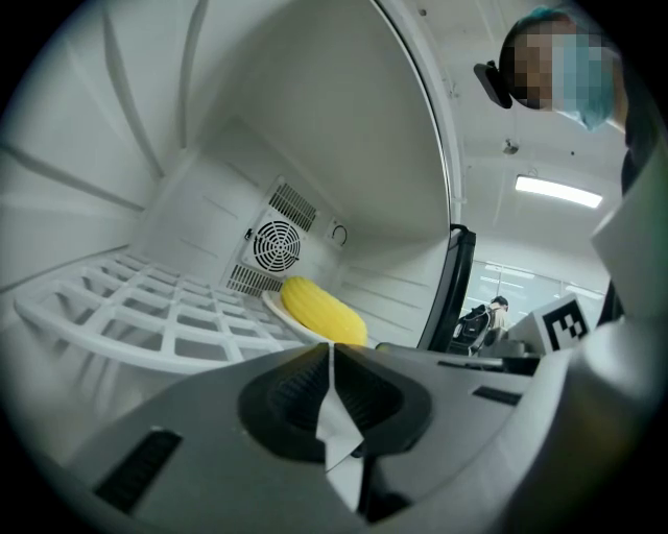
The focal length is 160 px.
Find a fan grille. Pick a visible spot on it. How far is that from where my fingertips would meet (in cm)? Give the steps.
Where the fingertips would meet: pixel (346, 339), depth ≈ 11.0 cm
Fan grille: pixel (277, 245), depth ≈ 23.4 cm
Forward = object depth - fingertip depth = 23.4 - 11.0 = 12.4 cm
Right of the fingertips ≈ -9.8 cm
Down from the fingertips ≈ -8.8 cm
Distance = √(forward² + right² + down²) = √(12.4² + (-9.8)² + (-8.8)²) = 18.1 cm
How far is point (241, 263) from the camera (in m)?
0.206
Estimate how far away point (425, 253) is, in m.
0.274
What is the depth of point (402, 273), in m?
0.287
